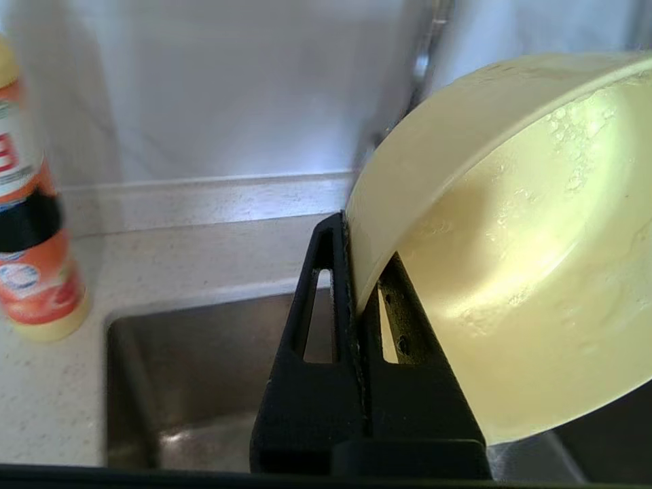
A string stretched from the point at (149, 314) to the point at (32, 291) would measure 89 millimeters.
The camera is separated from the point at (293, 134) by 415 millimeters.
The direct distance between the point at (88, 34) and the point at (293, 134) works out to 183 millimeters.
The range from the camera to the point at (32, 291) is 277 millimeters.
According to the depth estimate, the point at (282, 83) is 381 millimeters from the camera.
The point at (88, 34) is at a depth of 311 millimeters.
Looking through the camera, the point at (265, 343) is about 428 millimeters away.
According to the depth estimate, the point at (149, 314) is 346 millimeters from the camera.
